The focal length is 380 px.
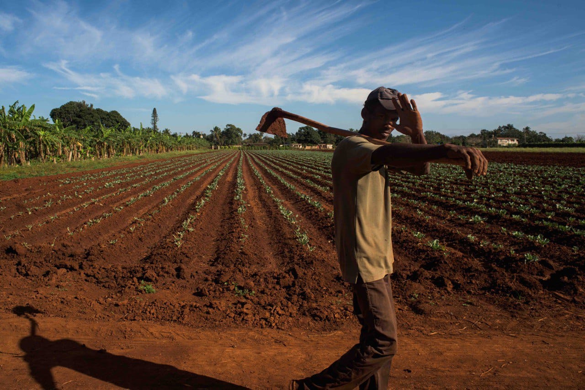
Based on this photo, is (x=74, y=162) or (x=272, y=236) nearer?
(x=272, y=236)

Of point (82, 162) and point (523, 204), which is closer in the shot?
point (523, 204)

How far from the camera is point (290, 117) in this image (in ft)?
10.2

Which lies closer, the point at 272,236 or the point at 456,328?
the point at 456,328

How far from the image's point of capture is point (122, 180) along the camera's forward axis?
1788 centimetres

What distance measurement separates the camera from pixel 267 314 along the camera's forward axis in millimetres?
4328

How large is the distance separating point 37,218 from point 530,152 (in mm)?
48951

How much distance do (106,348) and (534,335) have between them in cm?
424

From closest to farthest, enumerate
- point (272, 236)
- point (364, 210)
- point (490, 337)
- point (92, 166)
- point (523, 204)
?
1. point (364, 210)
2. point (490, 337)
3. point (272, 236)
4. point (523, 204)
5. point (92, 166)

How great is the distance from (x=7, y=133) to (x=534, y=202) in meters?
25.7

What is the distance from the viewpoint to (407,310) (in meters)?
4.55

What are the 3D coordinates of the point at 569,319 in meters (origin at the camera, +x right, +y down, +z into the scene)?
(3.15, 1.42, 4.27)

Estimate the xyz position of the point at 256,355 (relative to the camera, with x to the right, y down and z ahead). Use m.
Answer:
(-0.32, 1.45, 3.39)

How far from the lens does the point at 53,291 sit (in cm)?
493

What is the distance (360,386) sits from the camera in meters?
2.36

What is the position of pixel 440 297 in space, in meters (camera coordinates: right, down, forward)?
(1.94, 1.33, 4.91)

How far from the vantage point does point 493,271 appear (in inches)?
221

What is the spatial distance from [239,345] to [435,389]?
5.82ft

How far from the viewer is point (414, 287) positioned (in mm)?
5176

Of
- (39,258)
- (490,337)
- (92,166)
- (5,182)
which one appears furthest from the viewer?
(92,166)

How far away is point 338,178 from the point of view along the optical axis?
2172mm

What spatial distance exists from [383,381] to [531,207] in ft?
34.5

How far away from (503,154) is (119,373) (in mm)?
46499
